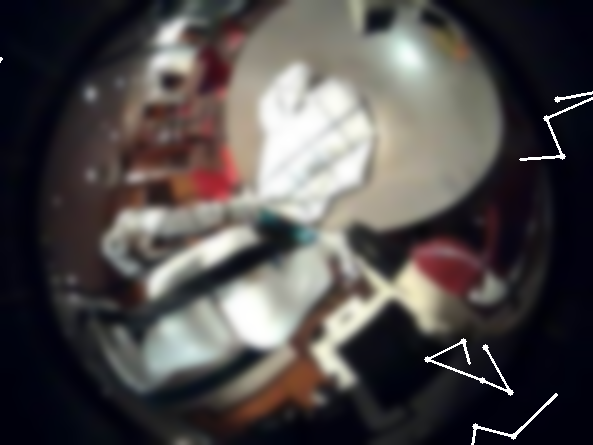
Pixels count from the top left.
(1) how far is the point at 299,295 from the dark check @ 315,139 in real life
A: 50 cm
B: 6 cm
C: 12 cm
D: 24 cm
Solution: D
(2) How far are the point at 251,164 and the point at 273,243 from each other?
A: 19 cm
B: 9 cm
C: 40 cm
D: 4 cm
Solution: C
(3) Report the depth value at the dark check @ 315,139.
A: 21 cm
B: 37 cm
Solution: A
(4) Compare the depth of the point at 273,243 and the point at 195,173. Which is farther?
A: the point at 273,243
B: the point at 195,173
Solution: B
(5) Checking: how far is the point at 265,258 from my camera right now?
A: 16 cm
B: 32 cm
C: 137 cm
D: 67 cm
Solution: A
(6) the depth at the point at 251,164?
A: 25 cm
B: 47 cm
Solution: B
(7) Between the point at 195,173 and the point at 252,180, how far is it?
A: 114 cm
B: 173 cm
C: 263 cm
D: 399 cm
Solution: A
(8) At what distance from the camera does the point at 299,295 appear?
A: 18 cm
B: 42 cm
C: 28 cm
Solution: A
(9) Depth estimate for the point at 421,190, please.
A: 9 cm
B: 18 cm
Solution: B
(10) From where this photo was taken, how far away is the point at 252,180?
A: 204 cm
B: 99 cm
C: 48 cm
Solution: C
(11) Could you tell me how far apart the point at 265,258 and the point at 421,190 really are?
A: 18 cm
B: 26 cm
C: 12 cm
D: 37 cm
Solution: B
